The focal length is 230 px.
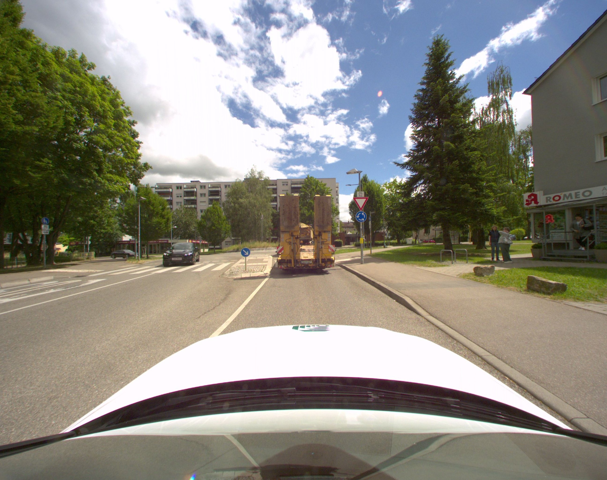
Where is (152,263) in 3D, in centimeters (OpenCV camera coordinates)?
(-1276, 198, 1864)

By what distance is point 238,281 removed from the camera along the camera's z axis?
8.53 m

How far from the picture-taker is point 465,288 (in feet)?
19.7

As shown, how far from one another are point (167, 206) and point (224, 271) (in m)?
16.7

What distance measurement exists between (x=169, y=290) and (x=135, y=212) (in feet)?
62.7

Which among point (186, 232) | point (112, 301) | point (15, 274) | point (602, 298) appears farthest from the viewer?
point (186, 232)

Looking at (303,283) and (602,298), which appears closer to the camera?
(602,298)

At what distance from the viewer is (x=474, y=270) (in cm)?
785

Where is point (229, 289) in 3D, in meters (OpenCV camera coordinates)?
(-2.47, 1.59, 7.19)

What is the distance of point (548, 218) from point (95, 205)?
31891mm

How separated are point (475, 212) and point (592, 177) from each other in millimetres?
4994

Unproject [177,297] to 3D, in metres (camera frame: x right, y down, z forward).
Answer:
(-3.67, 1.62, 6.39)

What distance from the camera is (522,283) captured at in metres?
5.98

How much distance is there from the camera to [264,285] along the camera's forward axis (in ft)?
25.3

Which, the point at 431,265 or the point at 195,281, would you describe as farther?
the point at 431,265

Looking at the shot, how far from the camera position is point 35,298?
21.4 ft

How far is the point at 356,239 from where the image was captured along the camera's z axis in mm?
66681

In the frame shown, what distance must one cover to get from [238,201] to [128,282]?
4990cm

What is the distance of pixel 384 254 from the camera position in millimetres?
16807

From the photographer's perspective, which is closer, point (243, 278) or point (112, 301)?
point (112, 301)

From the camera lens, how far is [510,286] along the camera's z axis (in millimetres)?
5898

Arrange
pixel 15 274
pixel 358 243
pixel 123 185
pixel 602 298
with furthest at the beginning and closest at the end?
pixel 358 243 → pixel 123 185 → pixel 15 274 → pixel 602 298

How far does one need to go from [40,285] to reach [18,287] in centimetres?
54
